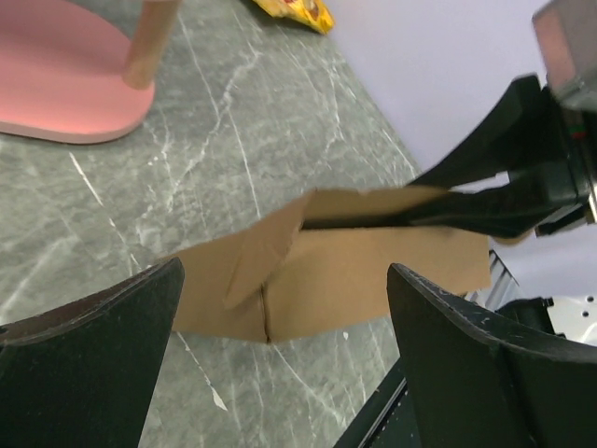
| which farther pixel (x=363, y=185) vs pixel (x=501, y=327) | pixel (x=363, y=185) |
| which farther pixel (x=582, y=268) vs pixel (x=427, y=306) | pixel (x=582, y=268) |
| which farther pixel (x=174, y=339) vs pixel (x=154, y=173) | pixel (x=154, y=173) |
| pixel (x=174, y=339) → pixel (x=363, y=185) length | 39.5 centimeters |
